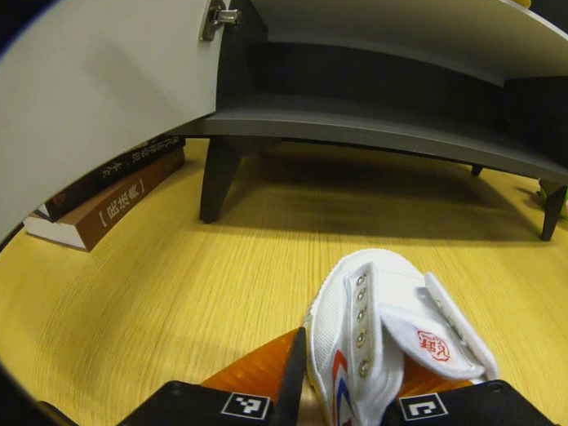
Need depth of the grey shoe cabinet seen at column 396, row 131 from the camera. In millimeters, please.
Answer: 188
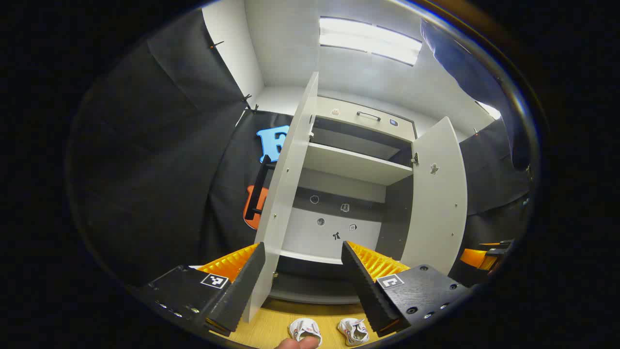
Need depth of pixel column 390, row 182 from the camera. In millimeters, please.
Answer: 766
